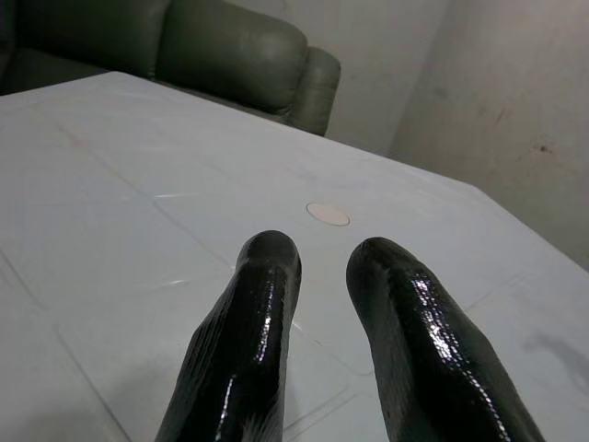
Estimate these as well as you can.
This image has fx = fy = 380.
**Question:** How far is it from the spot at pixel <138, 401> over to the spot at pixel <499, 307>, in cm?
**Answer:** approx. 30.8 cm

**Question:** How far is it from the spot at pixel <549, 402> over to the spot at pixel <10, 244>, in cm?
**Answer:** approx. 34.0 cm

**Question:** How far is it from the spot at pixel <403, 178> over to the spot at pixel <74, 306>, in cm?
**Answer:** approx. 58.0 cm

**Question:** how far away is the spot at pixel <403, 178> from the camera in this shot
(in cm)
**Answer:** approx. 67.1 cm

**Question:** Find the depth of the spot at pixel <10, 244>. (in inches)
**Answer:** approx. 8.2 in

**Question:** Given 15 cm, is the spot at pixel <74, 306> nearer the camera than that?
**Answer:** no

